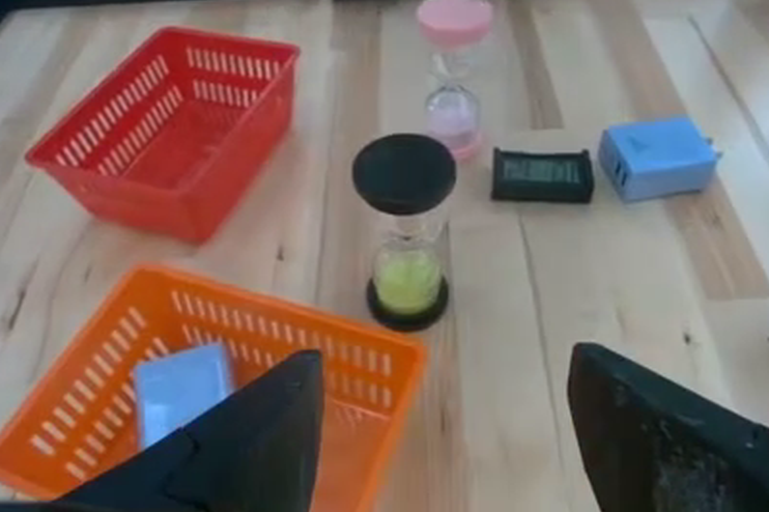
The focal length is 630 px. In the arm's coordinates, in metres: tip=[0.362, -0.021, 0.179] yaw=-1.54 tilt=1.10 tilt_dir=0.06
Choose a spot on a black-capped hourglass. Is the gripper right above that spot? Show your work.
Black-capped hourglass: pixel (404, 230)
Spot straight below the gripper: below the image
Offset right in the image ~ -0.014 m
Offset up in the image ~ 0.156 m
Image right, in the arm's axes = (cos(yaw), sin(yaw)) = (cos(-1.54), sin(-1.54)) = (0.031, -1.000)
Image up, in the arm's axes = (-sin(yaw), cos(yaw)) = (1.000, 0.031)
Move = offset right * image right + offset up * image up = -0.014 * (0.031, -1.000) + 0.156 * (1.000, 0.031) = (0.156, 0.019) m
Target = tip + move = (0.362, -0.021) + (0.156, 0.019) = (0.518, -0.002) m
Distance to move = sqrt(0.156**2 + 0.019**2) = 0.157 m
Lined up (within 0.02 m)? 0.157 >= 0.02, so no
